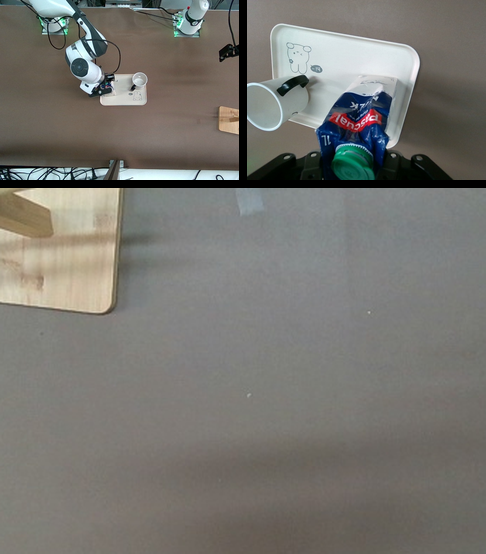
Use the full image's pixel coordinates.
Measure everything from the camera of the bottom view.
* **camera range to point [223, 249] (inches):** 22
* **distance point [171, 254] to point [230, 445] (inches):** 8
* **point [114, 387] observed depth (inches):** 23
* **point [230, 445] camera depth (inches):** 22
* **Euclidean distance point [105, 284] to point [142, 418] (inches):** 5
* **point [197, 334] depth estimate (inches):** 22
